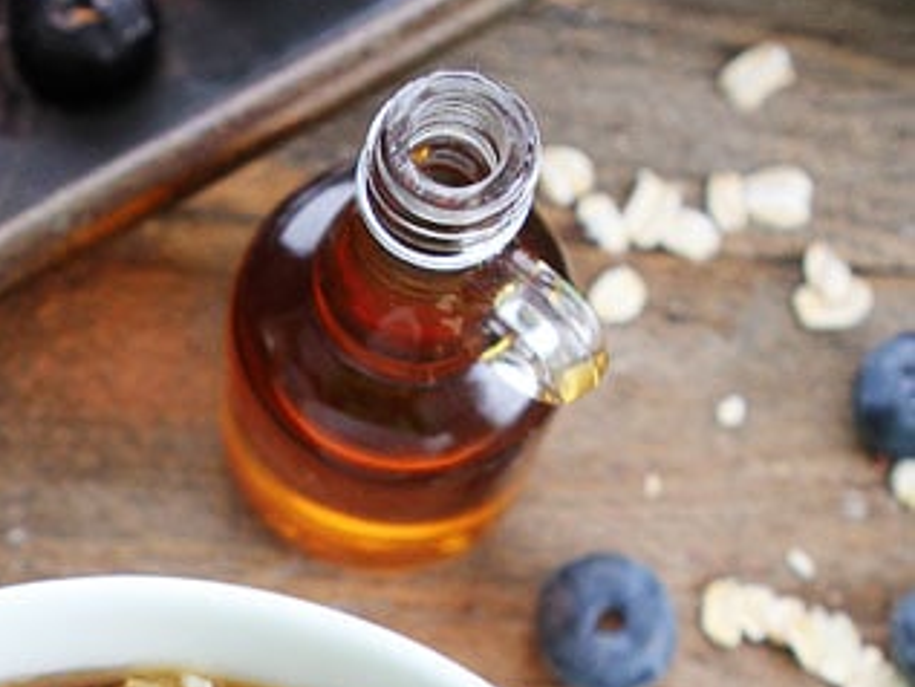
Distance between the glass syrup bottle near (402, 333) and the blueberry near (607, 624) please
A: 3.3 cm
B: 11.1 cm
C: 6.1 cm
C
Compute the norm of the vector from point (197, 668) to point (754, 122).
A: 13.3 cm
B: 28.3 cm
A
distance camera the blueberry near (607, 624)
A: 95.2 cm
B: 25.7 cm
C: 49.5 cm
C
